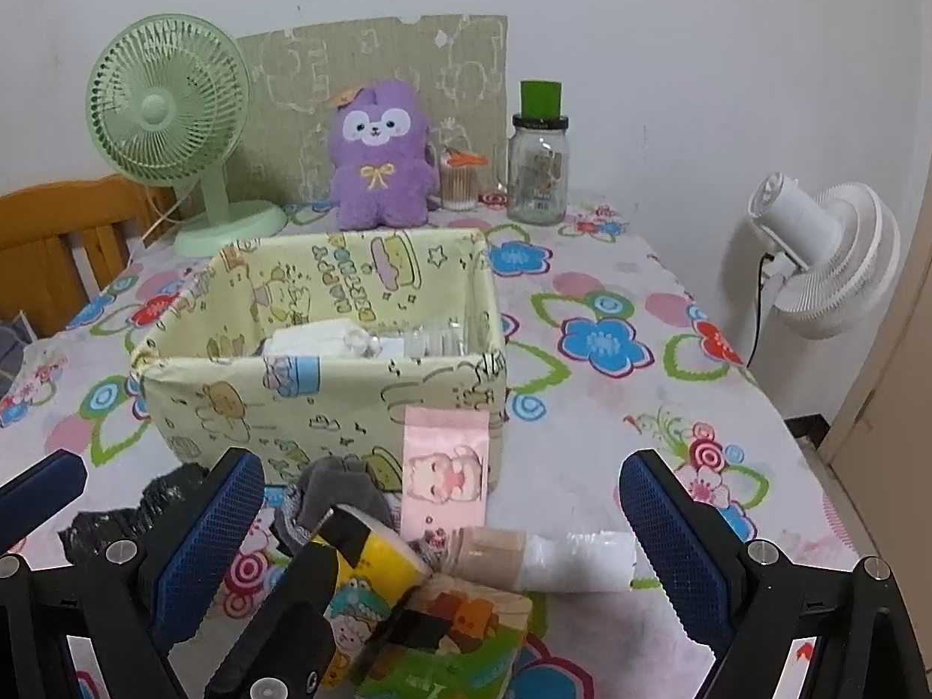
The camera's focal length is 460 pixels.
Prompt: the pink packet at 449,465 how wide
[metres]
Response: Roughly 0.04 metres

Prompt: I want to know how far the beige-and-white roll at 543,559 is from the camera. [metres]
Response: Roughly 0.19 metres

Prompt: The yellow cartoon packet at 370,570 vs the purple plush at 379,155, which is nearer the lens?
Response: The yellow cartoon packet

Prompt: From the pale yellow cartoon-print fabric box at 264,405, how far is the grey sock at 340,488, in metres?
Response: Roughly 0.05 metres

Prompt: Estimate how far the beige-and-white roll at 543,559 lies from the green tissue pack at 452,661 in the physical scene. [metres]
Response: Roughly 0.06 metres

